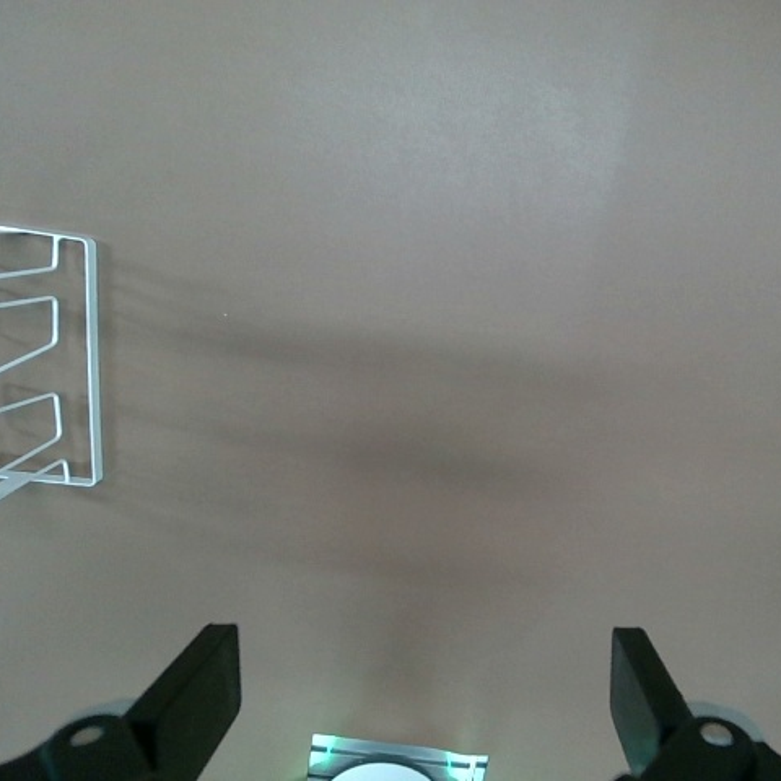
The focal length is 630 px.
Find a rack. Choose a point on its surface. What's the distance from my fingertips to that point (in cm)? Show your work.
Where the fingertips would meet: pixel (429, 635), depth: about 16.4 cm
Rack: pixel (25, 366), depth: about 56.5 cm
Forward = object depth - fingertip depth = 56.5 - 16.4 = 40.1 cm
Right of the fingertips: about -39.0 cm
Down from the fingertips: about -9.0 cm
Distance = sqrt(forward^2 + right^2 + down^2) = sqrt(40.1^2 + (-39.0)^2 + (-9.0)^2) = 56.7 cm
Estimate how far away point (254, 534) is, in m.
0.618
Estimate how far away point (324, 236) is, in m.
0.540
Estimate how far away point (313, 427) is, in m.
0.588
